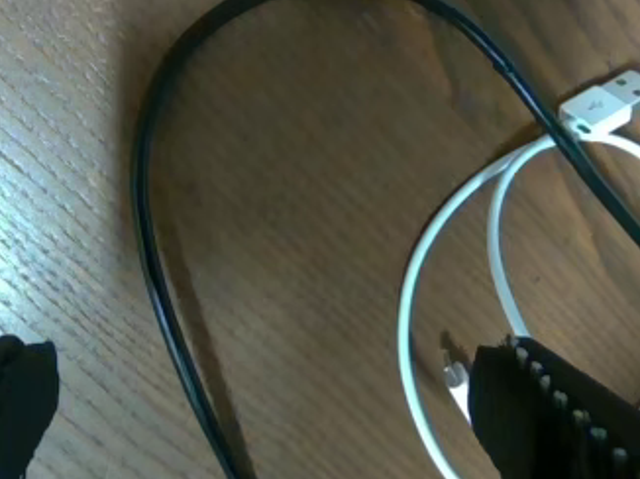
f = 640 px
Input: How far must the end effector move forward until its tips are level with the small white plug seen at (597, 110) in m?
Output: About 0.097 m along the axis.
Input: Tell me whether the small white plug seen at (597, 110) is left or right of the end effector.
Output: Right, that's it.
